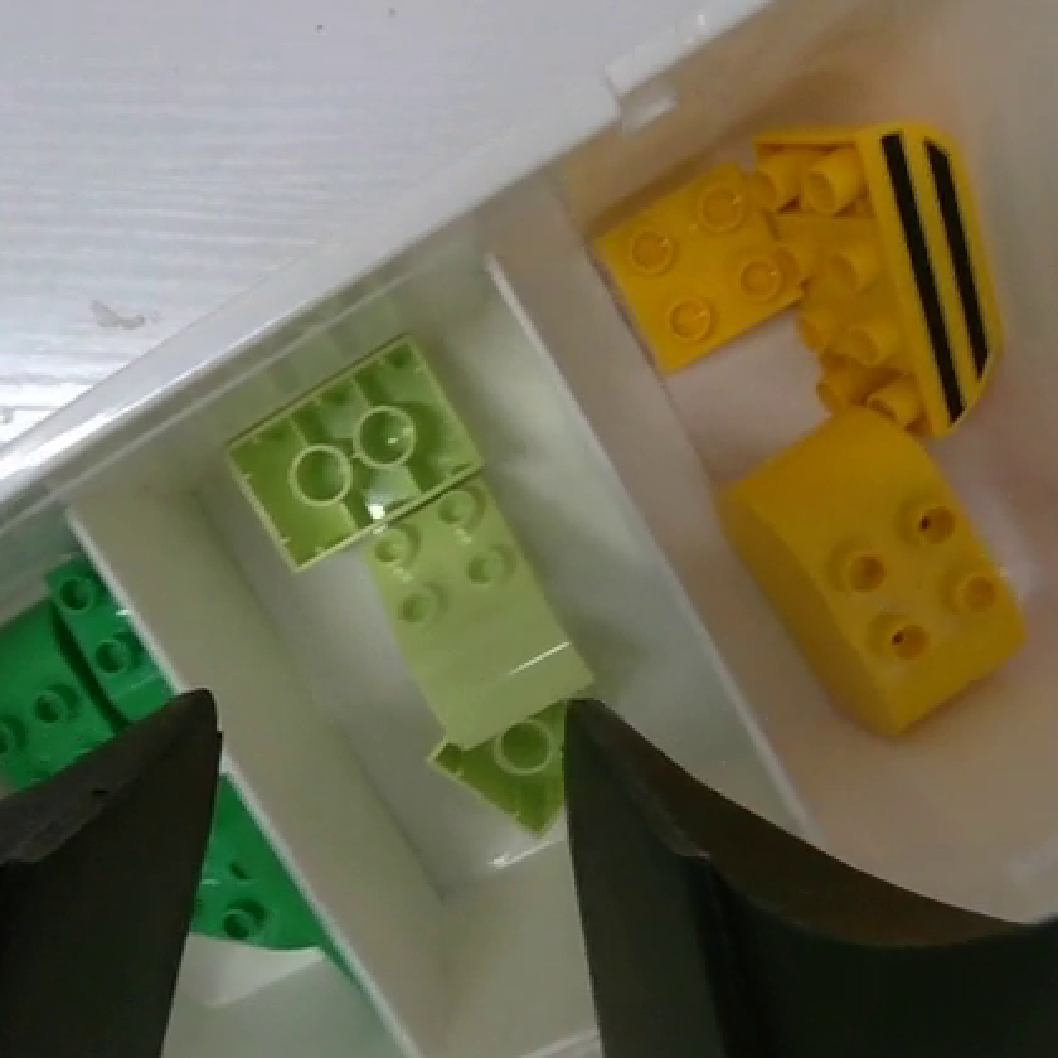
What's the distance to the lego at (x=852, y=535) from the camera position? About 7.3 inches
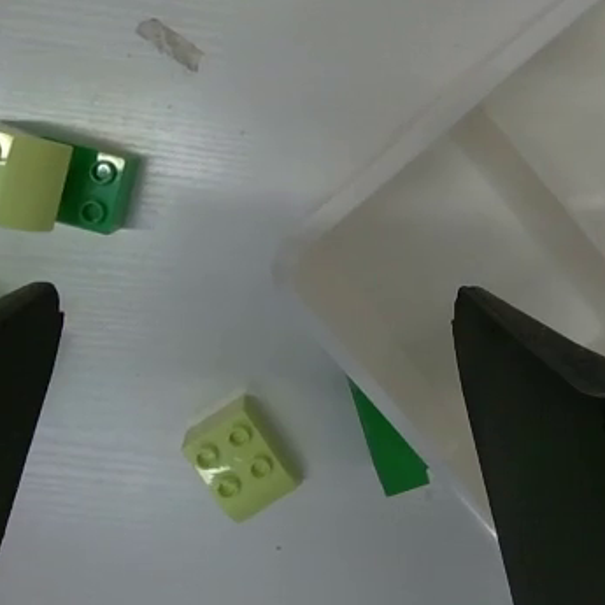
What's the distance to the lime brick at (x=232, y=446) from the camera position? About 11.2 inches
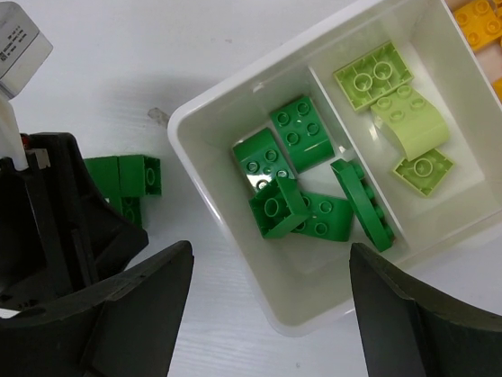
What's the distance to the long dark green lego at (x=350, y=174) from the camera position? About 8.7 inches
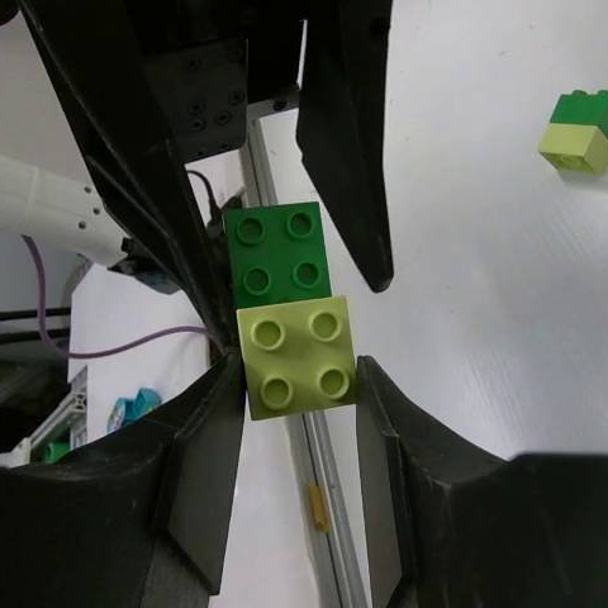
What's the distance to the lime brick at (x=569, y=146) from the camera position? About 11.8 inches
